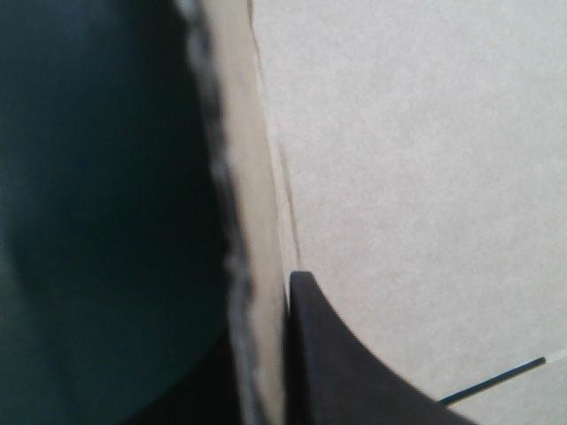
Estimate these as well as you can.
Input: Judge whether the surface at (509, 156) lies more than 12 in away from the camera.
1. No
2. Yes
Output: 1. No
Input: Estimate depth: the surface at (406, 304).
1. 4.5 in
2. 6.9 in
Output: 2. 6.9 in
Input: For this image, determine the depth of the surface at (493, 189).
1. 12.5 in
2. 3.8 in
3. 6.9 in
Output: 3. 6.9 in
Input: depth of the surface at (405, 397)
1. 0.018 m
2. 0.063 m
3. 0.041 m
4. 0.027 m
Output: 2. 0.063 m
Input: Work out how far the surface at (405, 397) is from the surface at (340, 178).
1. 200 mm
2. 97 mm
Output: 2. 97 mm
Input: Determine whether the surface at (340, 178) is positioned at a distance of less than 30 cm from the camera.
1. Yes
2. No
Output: 1. Yes
